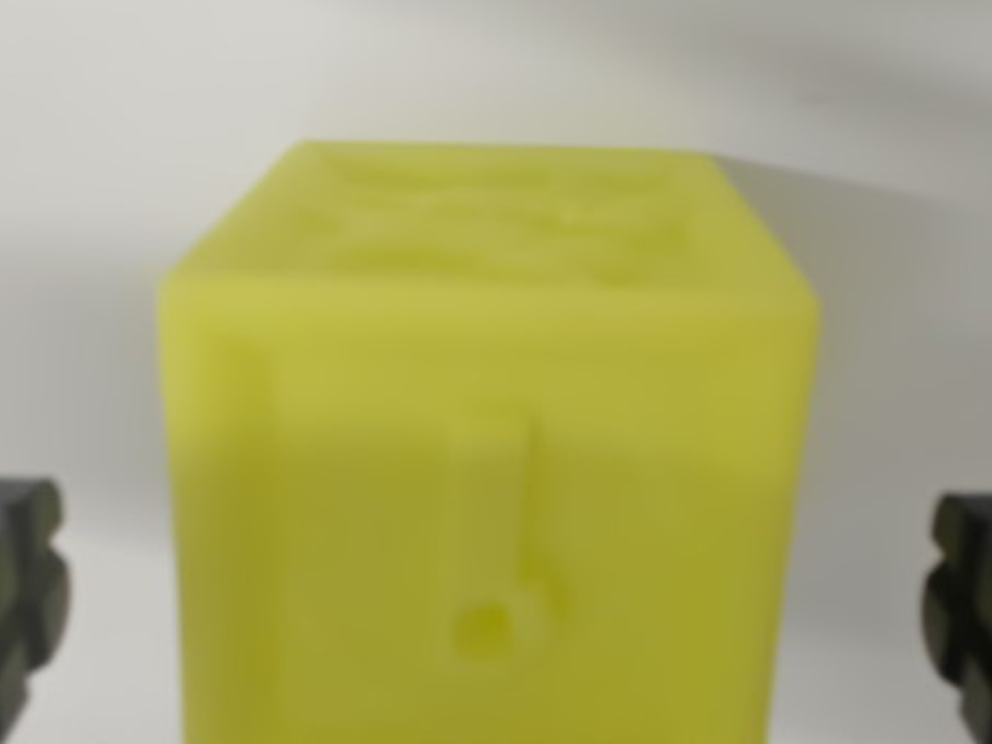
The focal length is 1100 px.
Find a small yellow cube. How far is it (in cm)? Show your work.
Position in the image: (486, 390)
Edges: (170, 443), (799, 443)
Apparent span = 799 − 170 = 629 px
Physical span ≈ 5.5 cm
Distance = focal length × physical span ÷ apparent span = 1100 × 5.5 ÷ 629 = 9.6 cm
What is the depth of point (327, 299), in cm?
9.4
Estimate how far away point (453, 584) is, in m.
0.10
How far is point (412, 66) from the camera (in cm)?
13.6
